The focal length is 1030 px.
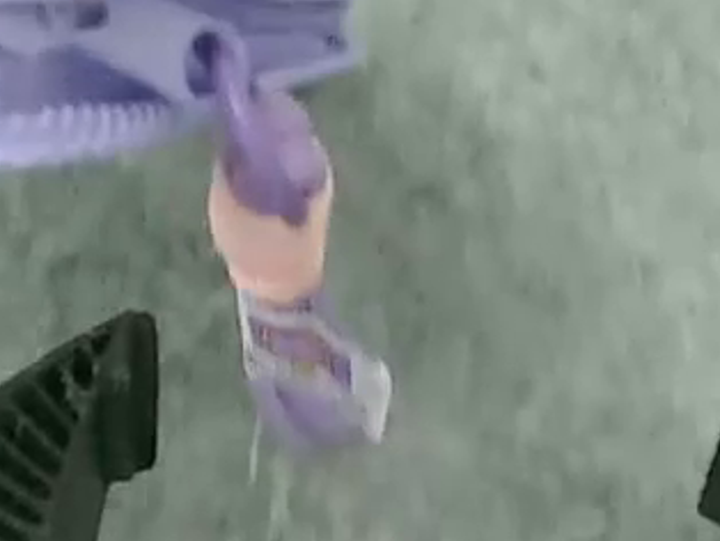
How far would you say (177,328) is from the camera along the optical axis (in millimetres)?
247

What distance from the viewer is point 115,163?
25.8 centimetres

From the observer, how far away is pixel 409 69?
0.271 metres

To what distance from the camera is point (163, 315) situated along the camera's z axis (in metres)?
0.247

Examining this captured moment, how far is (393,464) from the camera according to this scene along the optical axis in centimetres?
24.3

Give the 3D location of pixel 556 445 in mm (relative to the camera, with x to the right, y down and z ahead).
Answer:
(44, 40, 247)

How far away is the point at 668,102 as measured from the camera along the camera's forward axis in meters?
0.275

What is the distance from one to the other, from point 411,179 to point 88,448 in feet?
0.535

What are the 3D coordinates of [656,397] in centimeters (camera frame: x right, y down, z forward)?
(6.8, 2.9, 25.3)

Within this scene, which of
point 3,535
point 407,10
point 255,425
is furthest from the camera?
point 407,10

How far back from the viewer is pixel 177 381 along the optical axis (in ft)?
0.797

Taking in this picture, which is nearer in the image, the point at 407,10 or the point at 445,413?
the point at 445,413

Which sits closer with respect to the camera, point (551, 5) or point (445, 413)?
point (445, 413)

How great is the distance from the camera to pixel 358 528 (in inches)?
9.36

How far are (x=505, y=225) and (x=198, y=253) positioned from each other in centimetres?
7.6

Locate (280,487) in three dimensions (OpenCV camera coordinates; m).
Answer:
(-0.018, 0.049, 0.239)

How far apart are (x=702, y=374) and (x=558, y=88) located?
0.079 meters

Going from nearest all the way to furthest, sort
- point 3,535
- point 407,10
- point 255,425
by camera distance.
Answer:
point 3,535 < point 255,425 < point 407,10

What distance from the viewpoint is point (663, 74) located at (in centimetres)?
27.7

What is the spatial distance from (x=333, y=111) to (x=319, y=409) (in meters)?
0.078

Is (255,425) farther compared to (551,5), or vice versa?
(551,5)

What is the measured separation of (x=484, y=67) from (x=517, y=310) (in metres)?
0.065

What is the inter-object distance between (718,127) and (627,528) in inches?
4.08
